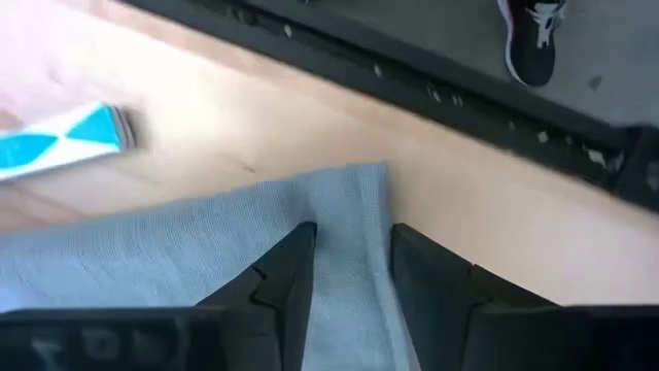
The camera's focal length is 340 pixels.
Cutting the print down the middle and keeping only the right piece, would you still have most of the folded grey napkin at (206, 242)?
no

Suppose a robot drags the folded grey napkin at (206, 242) a little to the right. Relative to the image, is that away from the centre or toward the centre?
toward the centre

